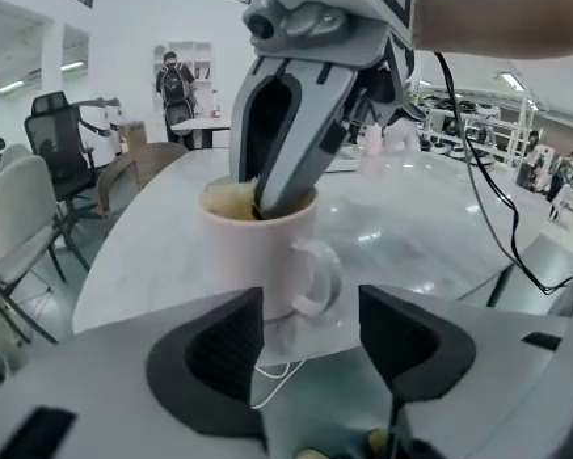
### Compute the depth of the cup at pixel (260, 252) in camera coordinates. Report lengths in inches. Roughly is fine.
5 inches

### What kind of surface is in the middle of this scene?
It is a pale, shiny tabletop with a rounded edge.

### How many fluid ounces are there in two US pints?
32 fluid ounces

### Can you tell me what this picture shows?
A robotic gripper is reaching into a light pink mug at a white table, seen from between the jaws of another gripper.

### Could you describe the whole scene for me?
In a bright indoor workspace, a grey gripper dips into a pale pink mug while a second gripper's dark-padded jaws frame the foreground. Chairs stand to the left, and a person wearing a backpack is in the background. On the right there are cluttered shelves and a black cable hanging down.

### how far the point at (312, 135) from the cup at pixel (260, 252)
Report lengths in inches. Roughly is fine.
3 inches

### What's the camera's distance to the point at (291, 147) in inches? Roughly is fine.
4 inches

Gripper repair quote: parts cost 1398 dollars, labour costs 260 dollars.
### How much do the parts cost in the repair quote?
The parts cost 1398 dollars.

